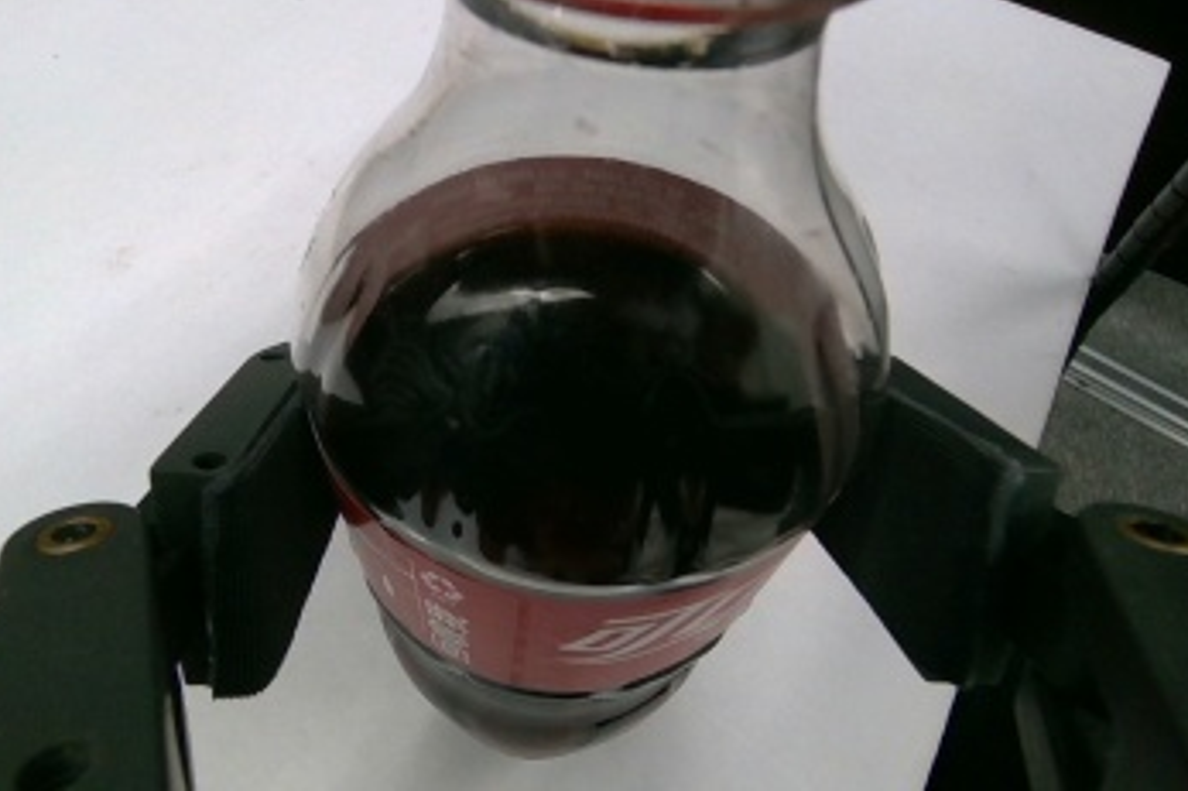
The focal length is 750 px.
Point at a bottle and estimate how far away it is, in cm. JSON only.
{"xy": [590, 344], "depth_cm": 6.5}
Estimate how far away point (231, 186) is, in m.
0.268
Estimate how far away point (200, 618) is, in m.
0.075
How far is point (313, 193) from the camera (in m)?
0.270
